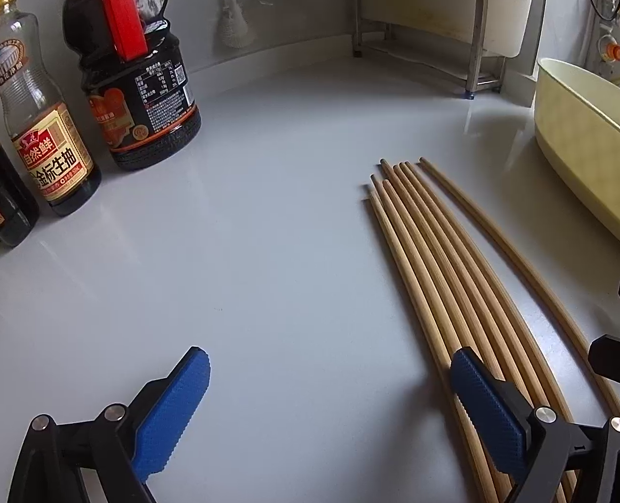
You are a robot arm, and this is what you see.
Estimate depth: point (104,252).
18.7 cm

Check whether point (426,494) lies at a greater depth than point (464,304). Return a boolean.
false

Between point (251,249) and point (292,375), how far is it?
7.7 cm

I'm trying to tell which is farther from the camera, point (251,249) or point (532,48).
point (532,48)

